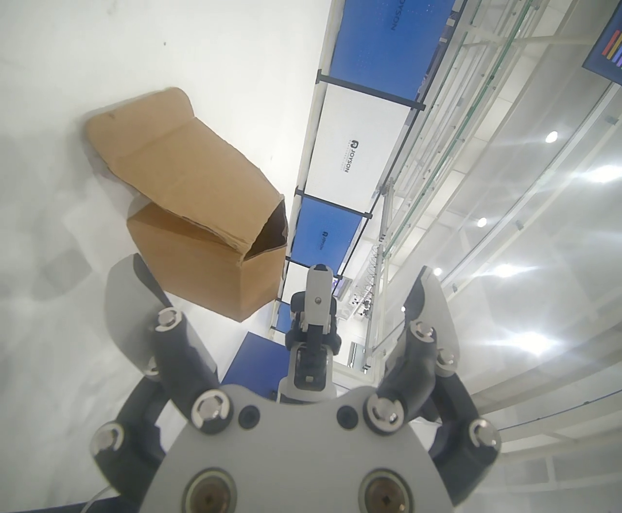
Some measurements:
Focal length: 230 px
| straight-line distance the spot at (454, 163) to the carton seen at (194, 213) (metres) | 6.06 |
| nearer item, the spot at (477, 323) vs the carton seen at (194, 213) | carton seen at (194, 213) |
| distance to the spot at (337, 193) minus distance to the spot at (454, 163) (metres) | -1.49 |
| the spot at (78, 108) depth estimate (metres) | 0.10 |
